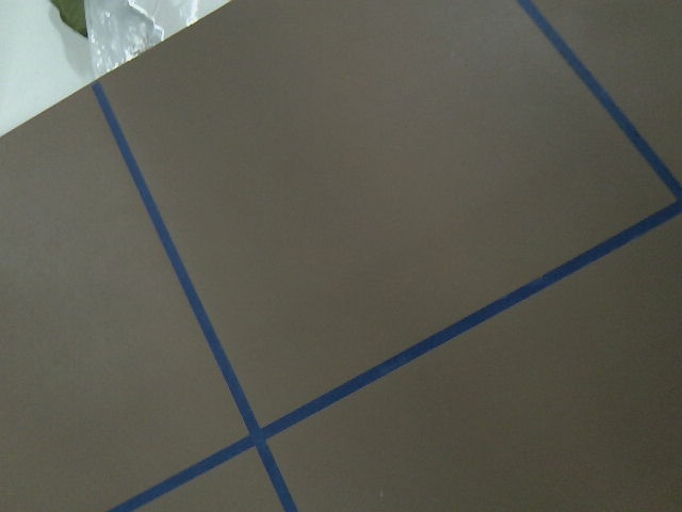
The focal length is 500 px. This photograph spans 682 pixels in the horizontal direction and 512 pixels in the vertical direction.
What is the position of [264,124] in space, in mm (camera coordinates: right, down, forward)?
(-74, -129, 476)

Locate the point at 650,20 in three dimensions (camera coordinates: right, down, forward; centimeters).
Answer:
(27.4, -21.1, 43.6)

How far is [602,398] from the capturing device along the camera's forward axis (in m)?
0.382

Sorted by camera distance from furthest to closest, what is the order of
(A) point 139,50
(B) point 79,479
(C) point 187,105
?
(A) point 139,50
(C) point 187,105
(B) point 79,479

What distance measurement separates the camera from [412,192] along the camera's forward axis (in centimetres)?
43.9

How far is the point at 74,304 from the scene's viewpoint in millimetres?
469

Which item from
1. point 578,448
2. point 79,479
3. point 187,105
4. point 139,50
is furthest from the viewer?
point 139,50

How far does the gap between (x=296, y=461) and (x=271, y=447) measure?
24mm

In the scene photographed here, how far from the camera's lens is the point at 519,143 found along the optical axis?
0.432 meters

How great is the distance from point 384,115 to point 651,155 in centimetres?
22.8

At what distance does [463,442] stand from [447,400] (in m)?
0.033

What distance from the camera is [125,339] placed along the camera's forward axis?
17.84 inches

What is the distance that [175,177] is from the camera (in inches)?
18.87

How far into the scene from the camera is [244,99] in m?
0.485

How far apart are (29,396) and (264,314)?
0.773 feet

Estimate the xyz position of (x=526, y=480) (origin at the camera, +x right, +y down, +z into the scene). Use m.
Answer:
(0.142, 0.170, 0.379)

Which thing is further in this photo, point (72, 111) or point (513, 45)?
point (72, 111)

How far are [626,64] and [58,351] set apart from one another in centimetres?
57.4

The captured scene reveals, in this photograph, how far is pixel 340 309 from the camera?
16.83 inches

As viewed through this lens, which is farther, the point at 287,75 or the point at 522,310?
the point at 287,75

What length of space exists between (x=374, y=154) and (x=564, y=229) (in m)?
0.175

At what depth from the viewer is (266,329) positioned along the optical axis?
434mm

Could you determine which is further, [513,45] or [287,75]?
[287,75]
